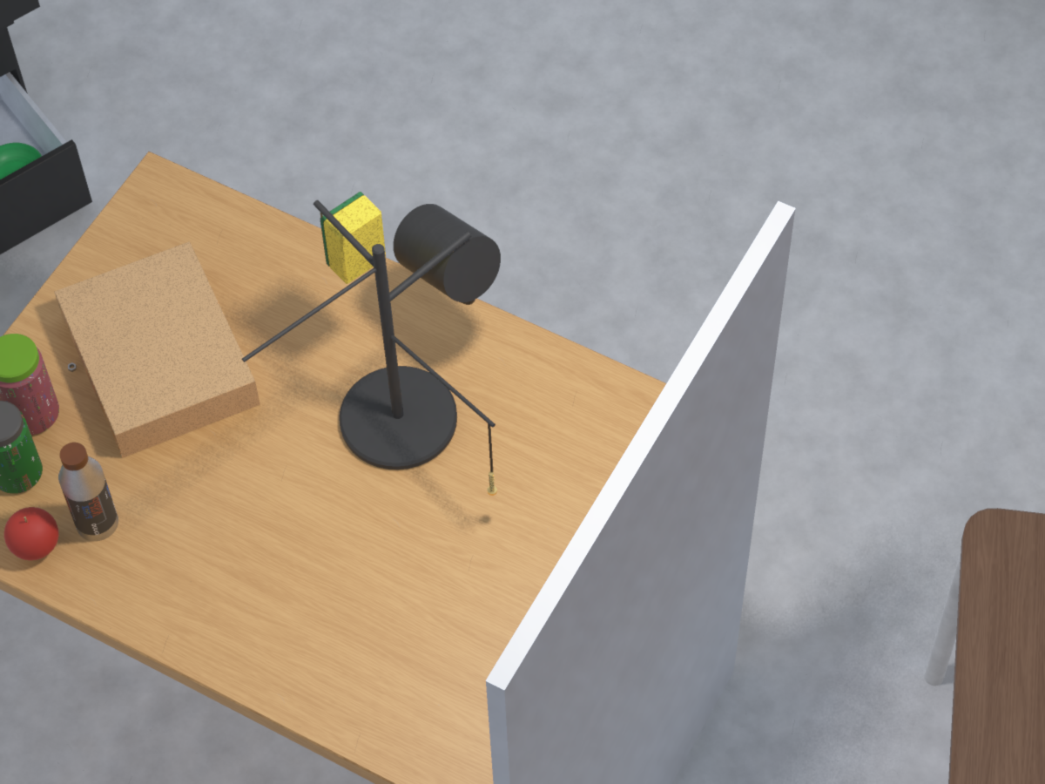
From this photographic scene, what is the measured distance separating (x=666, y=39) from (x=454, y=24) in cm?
36.9

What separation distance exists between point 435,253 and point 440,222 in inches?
1.75

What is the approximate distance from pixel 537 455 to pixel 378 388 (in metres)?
0.21

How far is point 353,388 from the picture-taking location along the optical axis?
2.86 m

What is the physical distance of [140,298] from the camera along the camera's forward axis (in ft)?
9.48

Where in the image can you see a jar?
[27,382]

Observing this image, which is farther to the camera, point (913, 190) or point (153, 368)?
point (913, 190)

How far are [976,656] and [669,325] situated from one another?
3.236 feet

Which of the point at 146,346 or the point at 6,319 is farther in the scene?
the point at 6,319

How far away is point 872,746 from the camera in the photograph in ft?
11.08

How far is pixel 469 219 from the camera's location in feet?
12.74

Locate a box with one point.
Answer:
[157, 348]

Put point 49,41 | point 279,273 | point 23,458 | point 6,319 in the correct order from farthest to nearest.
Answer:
point 49,41 → point 6,319 → point 279,273 → point 23,458

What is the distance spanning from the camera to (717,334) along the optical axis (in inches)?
94.53

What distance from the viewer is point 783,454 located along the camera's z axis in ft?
11.93

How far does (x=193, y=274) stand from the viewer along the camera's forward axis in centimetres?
290.6

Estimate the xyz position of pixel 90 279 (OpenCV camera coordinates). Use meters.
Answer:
(-0.531, -0.138, 2.906)

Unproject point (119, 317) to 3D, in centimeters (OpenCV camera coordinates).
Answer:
(-48.9, -9.0, 287.5)

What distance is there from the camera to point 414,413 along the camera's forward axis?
9.325 ft
